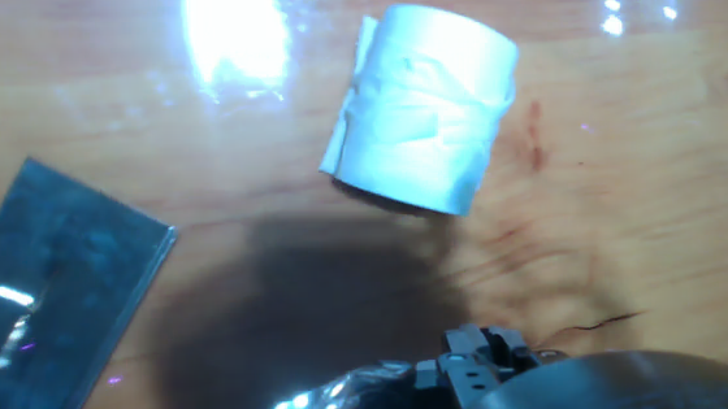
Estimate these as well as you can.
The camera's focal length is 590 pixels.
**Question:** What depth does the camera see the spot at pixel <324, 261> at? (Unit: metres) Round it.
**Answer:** about 0.42 meters

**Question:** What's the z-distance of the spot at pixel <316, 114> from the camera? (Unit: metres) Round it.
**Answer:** about 0.40 meters

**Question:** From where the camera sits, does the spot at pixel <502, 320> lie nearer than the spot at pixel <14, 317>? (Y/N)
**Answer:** N

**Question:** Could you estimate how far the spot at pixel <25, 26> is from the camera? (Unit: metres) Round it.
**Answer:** about 0.36 meters

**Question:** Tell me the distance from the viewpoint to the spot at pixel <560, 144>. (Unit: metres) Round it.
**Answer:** about 0.44 meters

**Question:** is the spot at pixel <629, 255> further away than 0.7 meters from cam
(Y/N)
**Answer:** N

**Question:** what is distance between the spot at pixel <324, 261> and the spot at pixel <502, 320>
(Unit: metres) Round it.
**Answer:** about 0.15 meters

